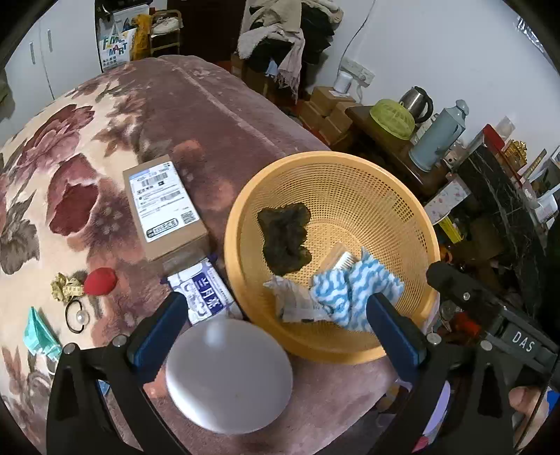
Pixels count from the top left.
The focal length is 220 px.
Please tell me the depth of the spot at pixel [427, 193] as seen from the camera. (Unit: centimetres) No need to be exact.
73 cm
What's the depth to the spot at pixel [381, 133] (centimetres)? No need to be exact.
80 cm
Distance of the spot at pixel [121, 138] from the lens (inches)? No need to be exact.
14 in
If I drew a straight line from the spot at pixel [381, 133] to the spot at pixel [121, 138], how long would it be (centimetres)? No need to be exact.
94 cm
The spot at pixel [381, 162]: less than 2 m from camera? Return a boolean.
true
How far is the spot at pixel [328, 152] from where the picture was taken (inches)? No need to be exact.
12 in
